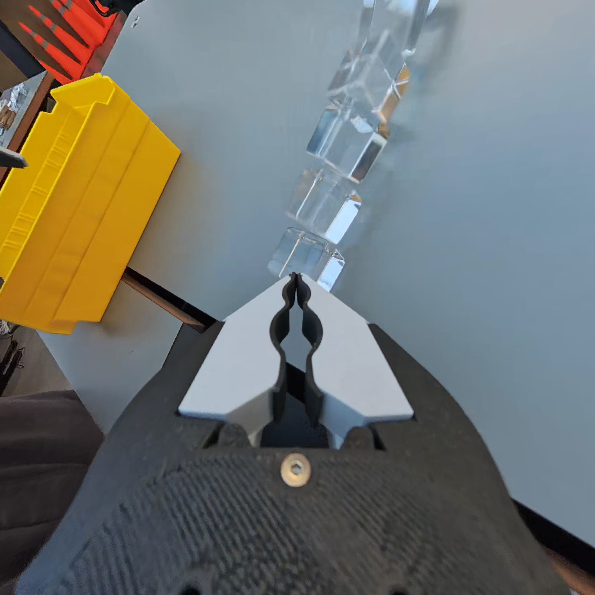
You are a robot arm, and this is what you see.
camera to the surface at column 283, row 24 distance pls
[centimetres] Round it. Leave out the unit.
32
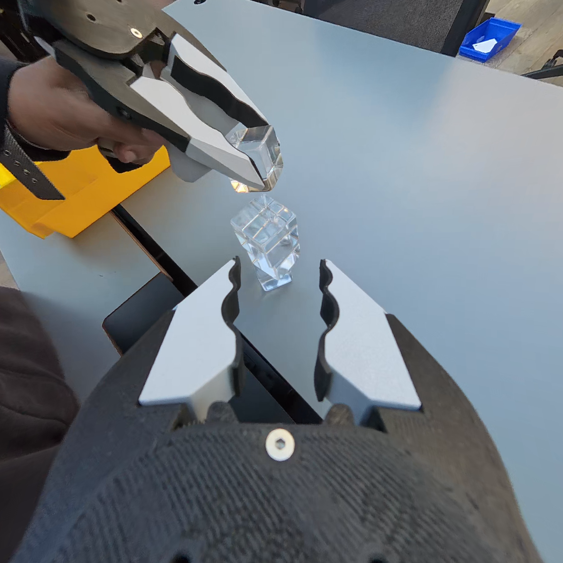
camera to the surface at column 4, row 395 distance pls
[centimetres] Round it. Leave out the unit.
20
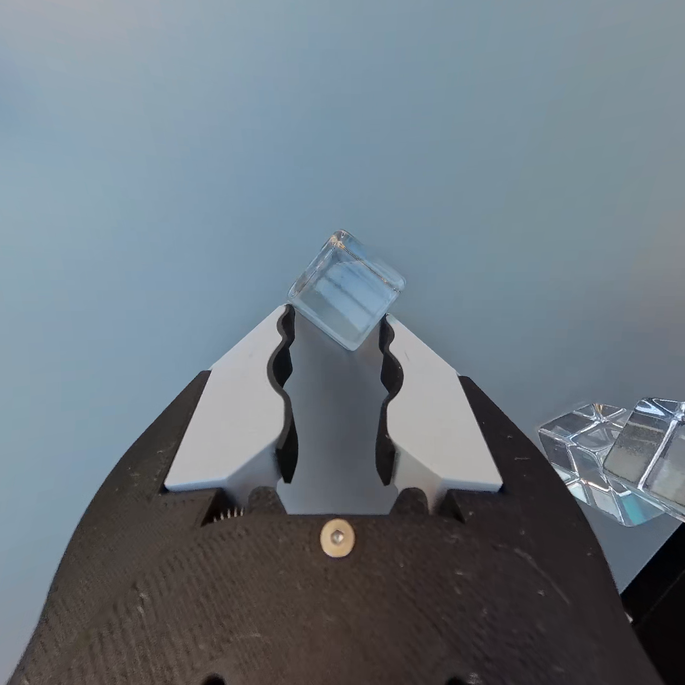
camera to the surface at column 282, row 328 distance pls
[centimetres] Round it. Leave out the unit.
12
